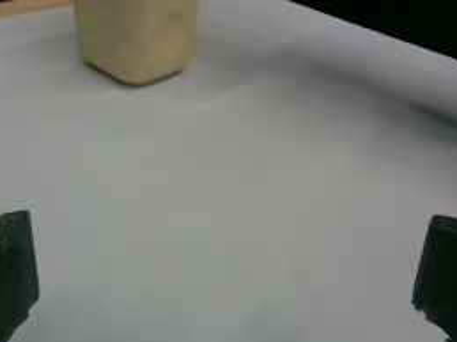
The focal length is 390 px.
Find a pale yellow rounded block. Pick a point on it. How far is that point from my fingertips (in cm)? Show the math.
Where the fingertips would meet: pixel (222, 238), depth ≈ 11.4 cm
Pale yellow rounded block: pixel (135, 32), depth ≈ 28.8 cm
Ahead = object depth − fingertip depth = 28.8 − 11.4 = 17.4 cm
Right of the fingertips ≈ -5.0 cm
Down from the fingertips ≈ -14.3 cm
Straight-line distance = √(ahead² + right² + down²) = √(17.4² + (-5.0)² + (-14.3)²) = 23.1 cm
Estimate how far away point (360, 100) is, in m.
0.370
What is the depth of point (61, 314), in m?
0.171
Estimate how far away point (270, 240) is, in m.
0.222
